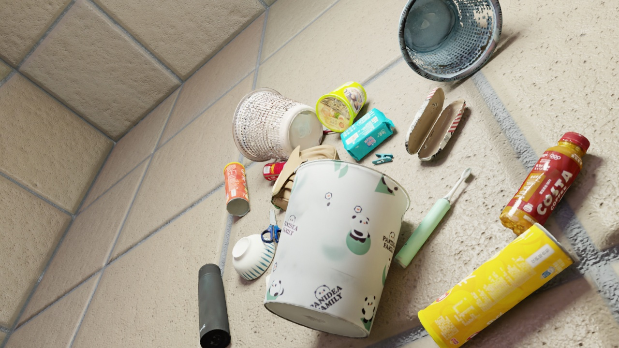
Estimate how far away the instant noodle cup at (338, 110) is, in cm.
120.2
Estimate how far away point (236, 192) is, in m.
1.351
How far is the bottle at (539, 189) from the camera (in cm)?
67.5
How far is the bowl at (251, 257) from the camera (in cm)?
110.9
